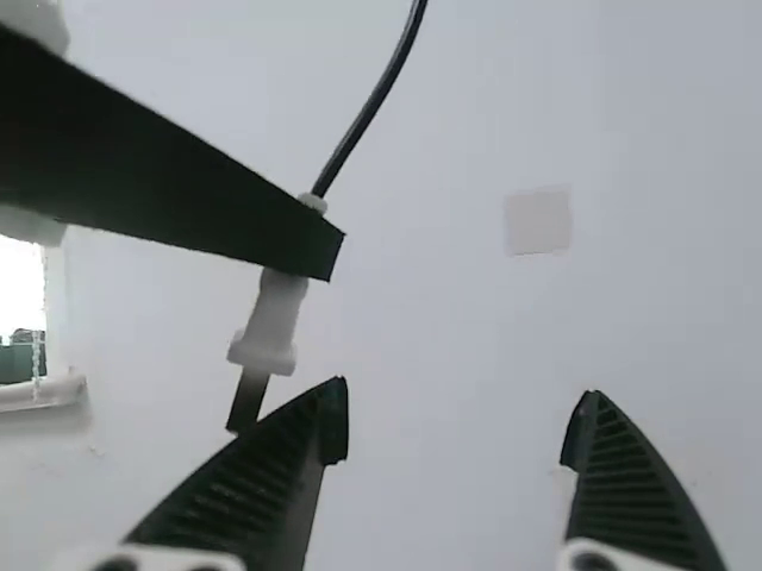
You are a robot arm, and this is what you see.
[INFO] grip width for the white square: 5.2cm
